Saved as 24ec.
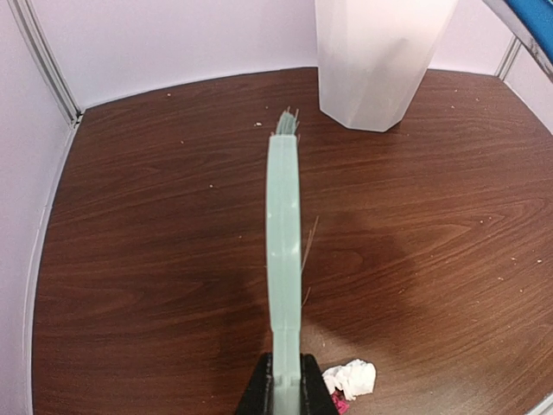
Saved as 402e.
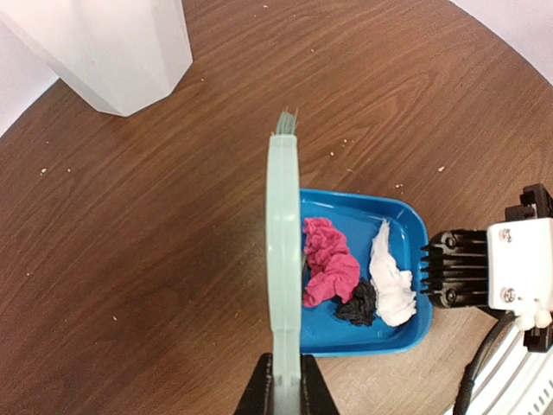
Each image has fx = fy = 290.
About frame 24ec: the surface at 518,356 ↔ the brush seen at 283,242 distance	15.2 in
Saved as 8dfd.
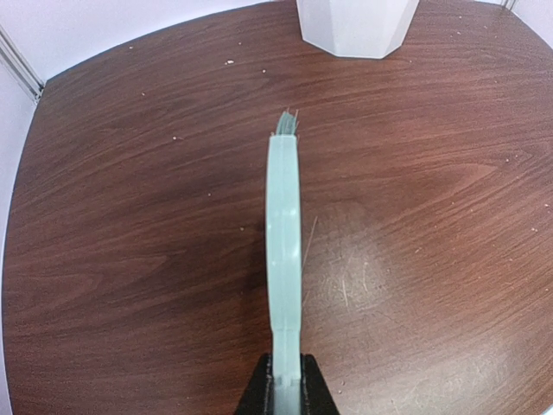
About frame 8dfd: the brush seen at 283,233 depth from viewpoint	3.2 in
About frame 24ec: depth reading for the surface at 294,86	20.7 in
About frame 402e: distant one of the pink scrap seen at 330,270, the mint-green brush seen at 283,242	The pink scrap
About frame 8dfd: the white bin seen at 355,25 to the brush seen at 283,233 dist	13.3 in
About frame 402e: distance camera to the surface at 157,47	10.1 in
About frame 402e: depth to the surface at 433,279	4.5 in
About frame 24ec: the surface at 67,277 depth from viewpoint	12.1 in
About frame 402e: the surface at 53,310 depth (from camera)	9.8 in
